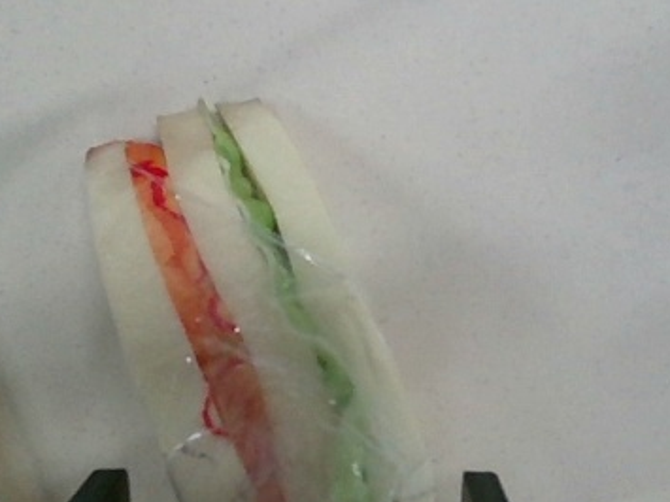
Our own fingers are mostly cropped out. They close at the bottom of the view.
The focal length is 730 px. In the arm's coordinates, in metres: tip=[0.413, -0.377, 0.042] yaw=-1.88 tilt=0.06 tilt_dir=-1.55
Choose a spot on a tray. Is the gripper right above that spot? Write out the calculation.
Tray: pixel (652, 83)
Going straight down, the gripper lands at: (300, 497)
Offset right in the picture ≈ 0.095 m
Offset up in the picture ≈ 0.093 m
Picture right, in the arm's axes = (cos(yaw), sin(yaw)) = (cos(-1.88), sin(-1.88)) = (-0.304, -0.953)
Picture up, in the arm's axes = (-sin(yaw), cos(yaw)) = (0.953, -0.304)
Move = offset right * picture right + offset up * picture up = 0.095 * (-0.304, -0.953) + 0.093 * (0.953, -0.304) = (0.060, -0.119) m
Target = tip + move = (0.413, -0.377) + (0.060, -0.119) = (0.473, -0.496) m
Distance to move = sqrt(0.060^2 + (-0.119)^2) = 0.133 m
Lined up (within 0.02 m)? 0.133 >= 0.02, so no
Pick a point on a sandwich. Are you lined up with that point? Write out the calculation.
Sandwich: pixel (257, 404)
Going straight down, the gripper lands at: (300, 497)
Offset right in the picture ≈ -0.007 m
Offset up in the picture ≈ 0.030 m
Picture right, in the arm's axes = (cos(yaw), sin(yaw)) = (cos(-1.88), sin(-1.88)) = (-0.304, -0.953)
Picture up, in the arm's axes = (-sin(yaw), cos(yaw)) = (0.953, -0.304)
Move = offset right * picture right + offset up * picture up = -0.007 * (-0.304, -0.953) + 0.030 * (0.953, -0.304) = (0.031, -0.002) m
Target = tip + move = (0.413, -0.377) + (0.031, -0.002) = (0.444, -0.379) m
Distance to move = sqrt(0.031^2 + (-0.002)^2) = 0.031 m
Lined up (within 0.02 m)? 0.031 >= 0.02, so no
